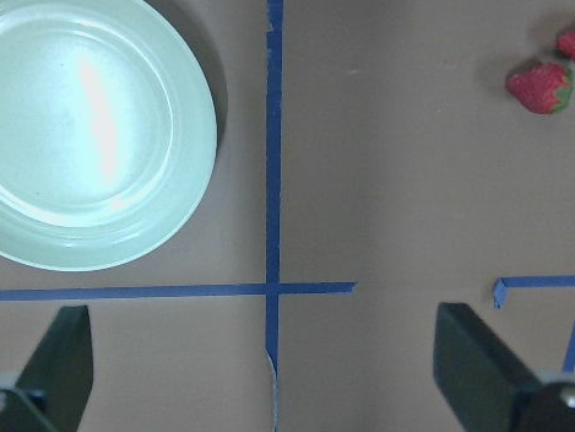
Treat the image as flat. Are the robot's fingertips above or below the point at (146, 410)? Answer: In the image, the robot's fingertips are above the point at (146, 410).
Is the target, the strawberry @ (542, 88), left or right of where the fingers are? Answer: Right!
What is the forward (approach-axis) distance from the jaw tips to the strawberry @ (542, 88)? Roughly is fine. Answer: It's 20 cm.
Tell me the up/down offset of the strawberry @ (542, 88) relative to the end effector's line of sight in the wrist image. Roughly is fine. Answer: Nudge it 5 cm up.
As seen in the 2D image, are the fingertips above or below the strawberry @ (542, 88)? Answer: The fingertips appear below the strawberry @ (542, 88) in the 2D image.
